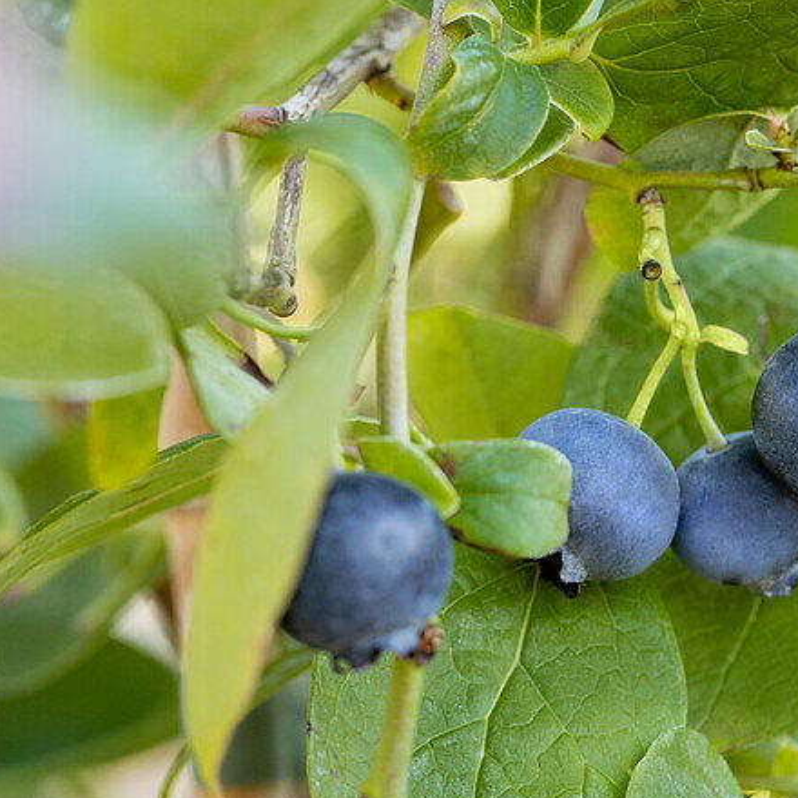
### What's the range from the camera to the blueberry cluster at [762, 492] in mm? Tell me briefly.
198 millimeters.

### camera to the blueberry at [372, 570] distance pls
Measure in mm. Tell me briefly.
Maybe 153 millimeters.

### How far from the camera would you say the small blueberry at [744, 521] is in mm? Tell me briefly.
It's about 196 millimeters away.

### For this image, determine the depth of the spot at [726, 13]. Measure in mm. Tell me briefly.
189 millimeters or so.

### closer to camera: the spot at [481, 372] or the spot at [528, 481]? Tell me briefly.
The spot at [528, 481], I think.

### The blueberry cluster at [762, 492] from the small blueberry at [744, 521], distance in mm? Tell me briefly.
My estimate is 3 millimeters.

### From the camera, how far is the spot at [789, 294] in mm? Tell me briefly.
Roughly 228 millimeters.

